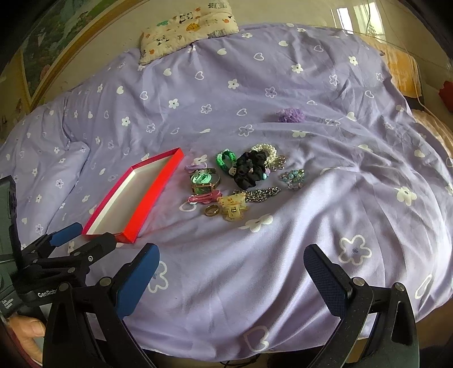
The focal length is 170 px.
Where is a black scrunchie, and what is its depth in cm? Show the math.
Pixel: (250, 169)
Endpoints: (235, 167), (264, 172)
Size in the image = √((264 − 235)² + (172 − 167)²) = 29 px
Physical size ≈ 4.9 cm
Depth = focal length × physical size / size in the image = 170 × 4.9 / 29 = 28.7 cm
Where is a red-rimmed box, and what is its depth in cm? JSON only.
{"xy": [121, 214], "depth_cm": 35.3}
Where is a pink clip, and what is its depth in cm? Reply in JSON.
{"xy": [211, 197], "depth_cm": 28.2}
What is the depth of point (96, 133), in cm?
65.8
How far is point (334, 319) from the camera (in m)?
0.113
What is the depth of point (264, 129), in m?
0.412
